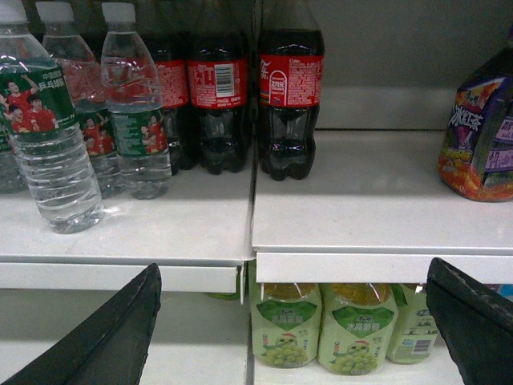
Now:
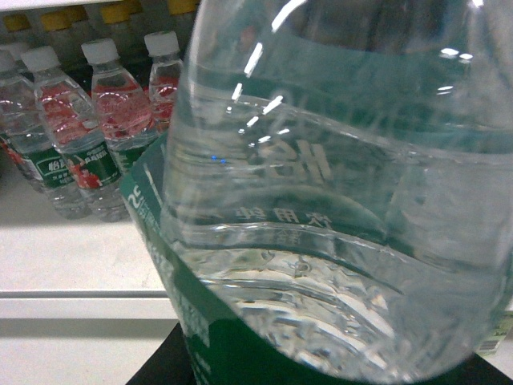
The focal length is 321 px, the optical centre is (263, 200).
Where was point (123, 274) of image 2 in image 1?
[48, 243]
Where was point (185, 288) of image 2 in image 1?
on the gripper
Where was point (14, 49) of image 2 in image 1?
out of view
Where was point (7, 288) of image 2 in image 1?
out of view
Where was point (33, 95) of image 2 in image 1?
out of view
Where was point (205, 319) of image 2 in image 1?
on the gripper
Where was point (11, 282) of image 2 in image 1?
out of view
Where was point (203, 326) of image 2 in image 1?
on the gripper
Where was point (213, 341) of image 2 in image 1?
on the gripper
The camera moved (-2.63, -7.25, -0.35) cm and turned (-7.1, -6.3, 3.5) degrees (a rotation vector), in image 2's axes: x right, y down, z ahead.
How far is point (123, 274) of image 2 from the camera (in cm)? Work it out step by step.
In image 1: (48, 243)
Lens distortion: small
With the camera's turn undone = (48, 243) rotated by (7.1, 6.3, -3.5) degrees = (99, 213)
Parallax in y = 213 - 274 = -61 px
Pixels from centre = 213 - 200 = 13 px
Depth = (focal length · move down - pixels from centre · move ahead) / parallax = (321 · (-7.25) - 13 · (-0.35)) / (-61) = (-2327.25 - (-4.55)) / (-61) = -2322.7 / (-61) = 38.1 cm
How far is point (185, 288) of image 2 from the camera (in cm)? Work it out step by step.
In image 1: it moves with the camera, so can't triangulate
Estimated depth ≈ 6.6 cm
